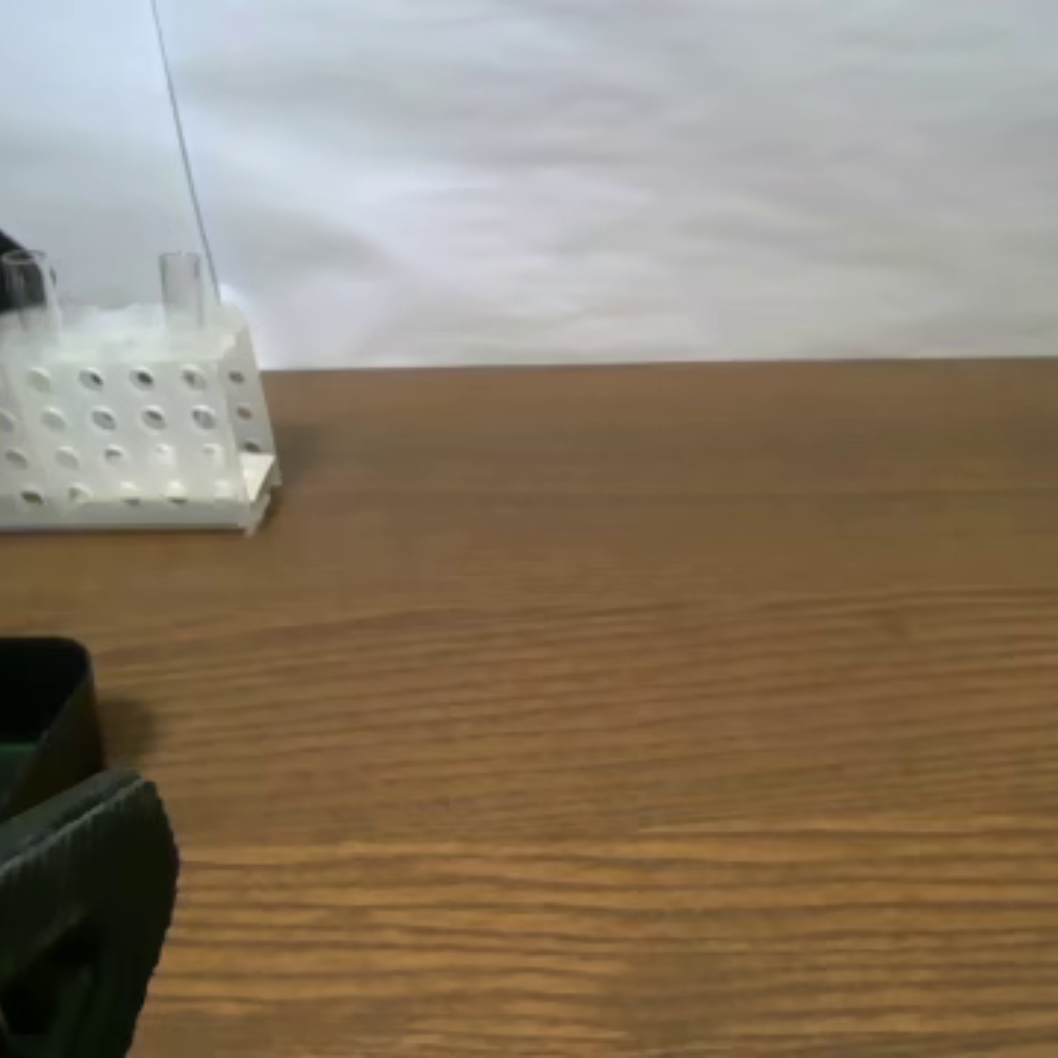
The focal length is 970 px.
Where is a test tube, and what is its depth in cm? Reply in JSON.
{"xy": [27, 268], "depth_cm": 41.1}
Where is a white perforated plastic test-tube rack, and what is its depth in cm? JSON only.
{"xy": [86, 427], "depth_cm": 43.3}
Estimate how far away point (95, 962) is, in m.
0.087
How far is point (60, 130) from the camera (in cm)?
53.6
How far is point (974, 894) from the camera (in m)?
0.291
